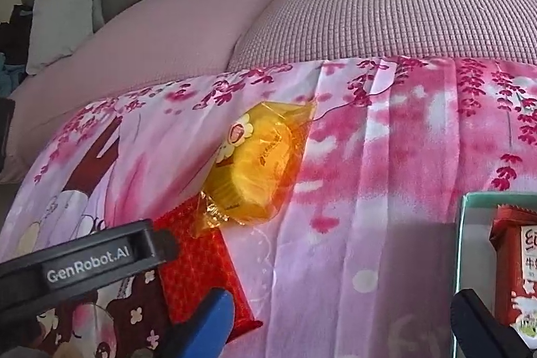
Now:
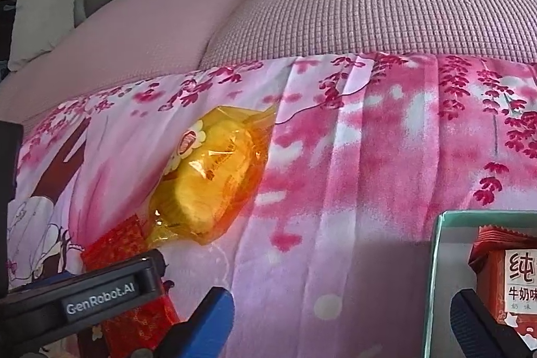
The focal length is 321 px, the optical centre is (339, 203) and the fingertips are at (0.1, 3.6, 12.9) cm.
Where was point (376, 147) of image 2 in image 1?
[403, 140]
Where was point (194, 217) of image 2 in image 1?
[249, 199]
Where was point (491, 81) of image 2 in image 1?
[505, 81]
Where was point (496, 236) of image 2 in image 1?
[512, 214]
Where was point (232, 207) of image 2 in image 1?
[279, 192]
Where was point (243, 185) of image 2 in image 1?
[287, 172]
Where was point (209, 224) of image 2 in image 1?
[262, 206]
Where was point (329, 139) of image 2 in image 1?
[360, 133]
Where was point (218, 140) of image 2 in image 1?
[264, 132]
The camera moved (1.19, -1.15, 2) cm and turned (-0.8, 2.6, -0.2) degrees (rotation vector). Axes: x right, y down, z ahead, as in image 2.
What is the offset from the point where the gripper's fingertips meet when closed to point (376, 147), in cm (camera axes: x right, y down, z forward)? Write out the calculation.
In image 1: (403, 140)
Lens distortion: too large to triangulate
Depth ≈ 20.1 cm
Right of the camera = (x − centre x) × depth ÷ focal length = (376 − 339) × 20.1 ÷ 321 = 2.3 cm
Down from the camera = (y − centre y) × depth ÷ focal length = (147 − 203) × 20.1 ÷ 321 = -3.5 cm
From the fingertips = (right, down, depth) − fingertips = (2.3, -3.5, 20.1) − (0.1, 3.6, 12.9) = (2.2, -7.1, 7.2) cm
Between the fingers? no
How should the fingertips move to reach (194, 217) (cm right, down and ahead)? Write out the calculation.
In image 1: (249, 199)
Lens distortion: too large to triangulate
Depth ≈ 15.6 cm
Right of the camera ≈ -7.6 cm
Down from the camera ≈ 0.7 cm
From the fingertips = (right, down, depth) − fingertips = (-7.6, 0.7, 15.6) − (0.1, 3.6, 12.9) = (-7.7, -2.9, 2.7) cm
Between the fingers? no
